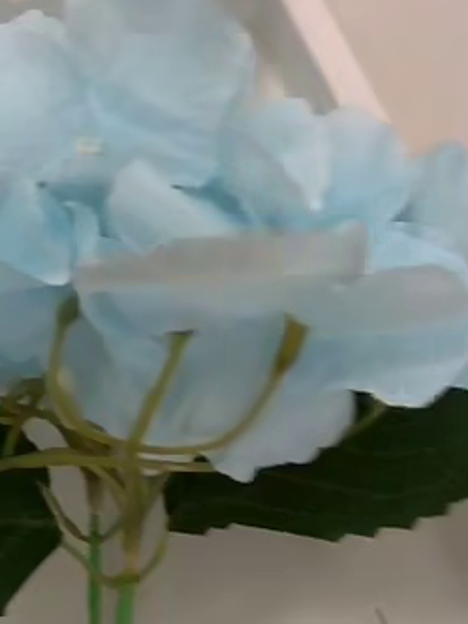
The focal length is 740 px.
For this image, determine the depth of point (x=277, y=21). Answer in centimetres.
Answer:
26.9
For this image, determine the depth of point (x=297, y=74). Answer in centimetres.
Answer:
27.2
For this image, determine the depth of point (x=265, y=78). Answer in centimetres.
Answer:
28.2
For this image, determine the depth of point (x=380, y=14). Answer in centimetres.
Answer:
30.0
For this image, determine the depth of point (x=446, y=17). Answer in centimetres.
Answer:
29.8
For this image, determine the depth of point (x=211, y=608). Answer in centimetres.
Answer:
23.4
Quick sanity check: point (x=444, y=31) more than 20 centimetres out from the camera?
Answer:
yes
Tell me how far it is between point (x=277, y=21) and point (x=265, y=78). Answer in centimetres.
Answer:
2.0
